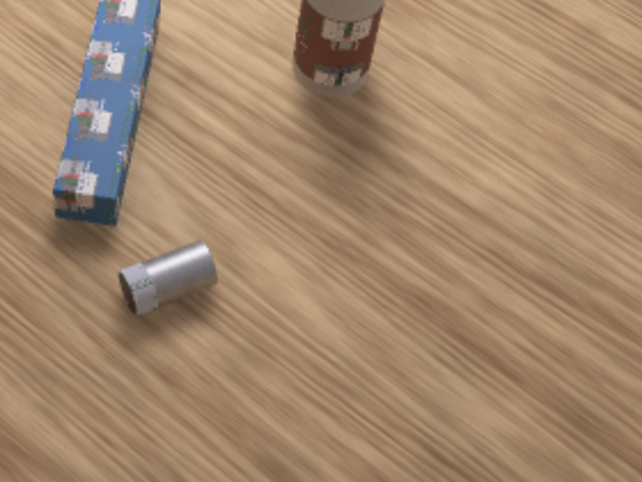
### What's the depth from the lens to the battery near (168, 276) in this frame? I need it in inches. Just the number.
39.8

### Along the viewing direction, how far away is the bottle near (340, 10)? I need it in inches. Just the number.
41.3

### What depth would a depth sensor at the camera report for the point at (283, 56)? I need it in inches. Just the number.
45.4

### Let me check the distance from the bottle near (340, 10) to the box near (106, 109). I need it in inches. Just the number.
7.1

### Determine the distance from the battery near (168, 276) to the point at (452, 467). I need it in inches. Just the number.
8.8

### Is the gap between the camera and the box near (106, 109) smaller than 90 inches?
Yes.

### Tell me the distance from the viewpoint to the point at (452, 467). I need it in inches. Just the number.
39.4

